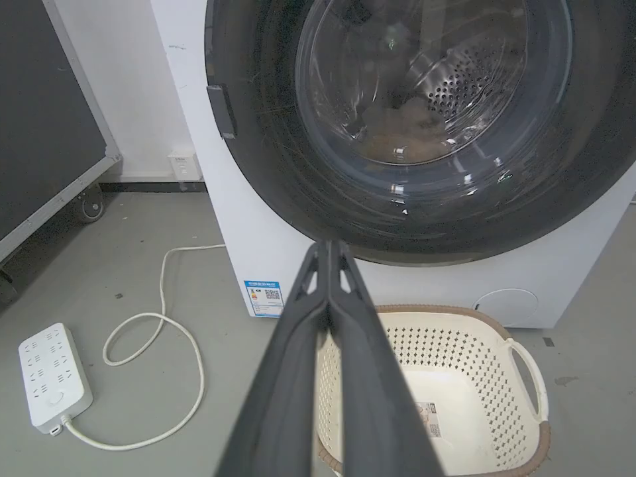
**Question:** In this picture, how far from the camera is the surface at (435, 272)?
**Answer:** 54.7 cm

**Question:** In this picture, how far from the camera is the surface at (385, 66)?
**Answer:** 38.4 cm

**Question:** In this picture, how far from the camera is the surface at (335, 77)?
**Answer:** 39.6 cm

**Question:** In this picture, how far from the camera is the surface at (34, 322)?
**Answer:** 79.2 cm

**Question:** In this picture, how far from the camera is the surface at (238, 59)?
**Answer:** 35.5 cm

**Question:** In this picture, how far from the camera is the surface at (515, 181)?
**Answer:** 38.7 cm

